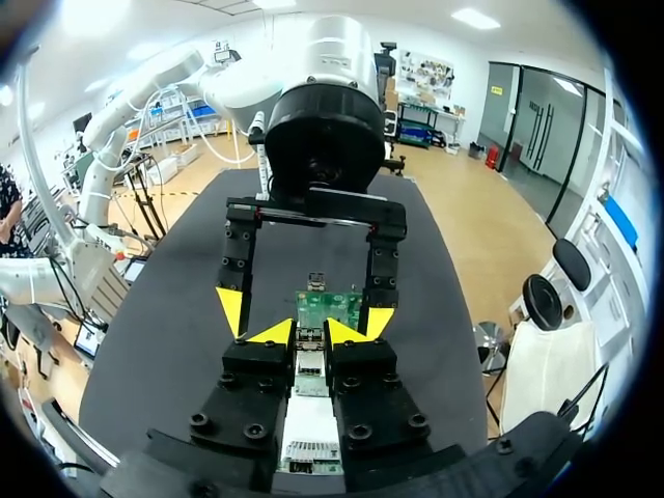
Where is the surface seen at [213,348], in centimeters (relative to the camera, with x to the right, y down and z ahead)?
(-15.8, 16.0, 27.5)

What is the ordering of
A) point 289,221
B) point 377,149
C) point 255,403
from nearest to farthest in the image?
point 255,403 → point 377,149 → point 289,221

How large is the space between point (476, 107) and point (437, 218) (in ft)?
10.608

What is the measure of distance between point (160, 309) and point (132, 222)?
236.6 cm

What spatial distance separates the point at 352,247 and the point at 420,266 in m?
0.144

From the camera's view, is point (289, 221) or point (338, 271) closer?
point (289, 221)

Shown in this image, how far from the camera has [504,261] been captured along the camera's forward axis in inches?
53.42

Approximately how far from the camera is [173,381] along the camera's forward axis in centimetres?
22.3

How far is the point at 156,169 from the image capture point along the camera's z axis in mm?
2372

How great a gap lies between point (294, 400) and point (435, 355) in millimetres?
213

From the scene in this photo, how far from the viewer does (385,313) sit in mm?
140

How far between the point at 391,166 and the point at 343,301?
2.304 m

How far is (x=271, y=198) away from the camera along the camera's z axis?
0.520 feet

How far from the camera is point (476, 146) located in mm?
3000

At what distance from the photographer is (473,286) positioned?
1.218 m

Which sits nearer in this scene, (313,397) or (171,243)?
(313,397)

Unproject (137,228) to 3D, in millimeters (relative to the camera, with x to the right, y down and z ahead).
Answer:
(-1902, -141, 1720)

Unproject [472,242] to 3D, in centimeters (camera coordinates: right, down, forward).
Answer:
(130.9, 0.1, 153.1)

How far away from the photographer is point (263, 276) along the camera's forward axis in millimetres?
382

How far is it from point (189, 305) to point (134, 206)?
2769mm

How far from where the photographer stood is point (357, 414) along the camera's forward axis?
58 millimetres

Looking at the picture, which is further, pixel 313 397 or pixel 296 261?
pixel 296 261

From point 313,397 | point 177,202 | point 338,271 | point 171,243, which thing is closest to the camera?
point 313,397
